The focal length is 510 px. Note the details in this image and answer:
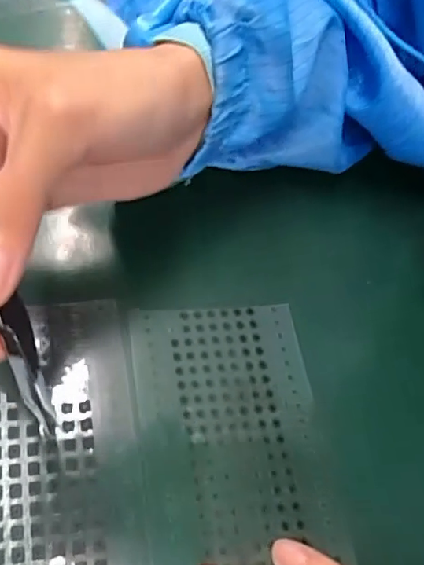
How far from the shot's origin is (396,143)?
25.2cm

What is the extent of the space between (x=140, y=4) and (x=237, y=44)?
56mm

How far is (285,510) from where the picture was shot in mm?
219

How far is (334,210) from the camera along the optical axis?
0.29 metres

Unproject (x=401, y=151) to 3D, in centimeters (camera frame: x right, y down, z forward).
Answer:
(8.1, -5.9, 25.5)

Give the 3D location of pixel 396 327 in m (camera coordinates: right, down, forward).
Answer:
(0.083, 0.021, 0.266)

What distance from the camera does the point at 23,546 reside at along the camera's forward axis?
0.17m

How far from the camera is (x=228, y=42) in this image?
178 millimetres

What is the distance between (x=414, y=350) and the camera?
25.4 cm

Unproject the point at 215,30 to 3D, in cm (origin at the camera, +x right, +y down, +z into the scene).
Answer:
(-0.1, -8.5, 17.7)

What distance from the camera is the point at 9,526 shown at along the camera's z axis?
6.72 inches

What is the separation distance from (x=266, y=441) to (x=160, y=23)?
0.571 ft

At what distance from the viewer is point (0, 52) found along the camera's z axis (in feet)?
0.47

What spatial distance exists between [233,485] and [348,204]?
15.4 cm

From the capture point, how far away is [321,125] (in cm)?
24.2
